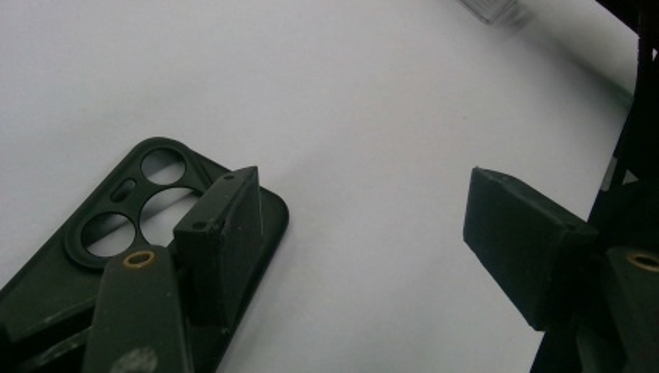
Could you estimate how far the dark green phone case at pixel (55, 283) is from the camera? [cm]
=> Estimated at 11.9 centimeters.
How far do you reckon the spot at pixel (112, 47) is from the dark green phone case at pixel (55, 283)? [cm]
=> My estimate is 12.8 centimeters.
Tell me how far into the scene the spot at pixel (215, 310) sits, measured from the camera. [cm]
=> Looks like 7.5 centimeters.
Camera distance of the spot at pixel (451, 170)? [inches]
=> 8.7 inches.
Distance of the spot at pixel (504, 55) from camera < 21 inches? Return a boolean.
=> true
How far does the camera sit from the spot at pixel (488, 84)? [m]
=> I'd say 0.279 meters.
